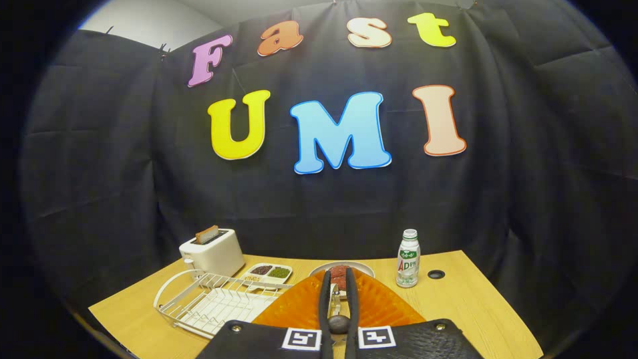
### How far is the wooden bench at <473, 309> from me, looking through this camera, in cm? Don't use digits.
Thirty-two centimetres

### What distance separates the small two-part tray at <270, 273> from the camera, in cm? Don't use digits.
Sixty-seven centimetres

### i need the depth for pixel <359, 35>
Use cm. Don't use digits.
Seventy-two centimetres

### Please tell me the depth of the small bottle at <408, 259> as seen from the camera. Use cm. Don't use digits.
Fifty centimetres

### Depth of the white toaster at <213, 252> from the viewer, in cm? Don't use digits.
Fifty-nine centimetres

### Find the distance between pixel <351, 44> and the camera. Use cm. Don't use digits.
Seventy-four centimetres

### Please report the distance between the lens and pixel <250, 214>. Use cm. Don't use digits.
Eighty-seven centimetres

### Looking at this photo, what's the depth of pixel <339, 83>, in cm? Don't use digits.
Seventy-six centimetres

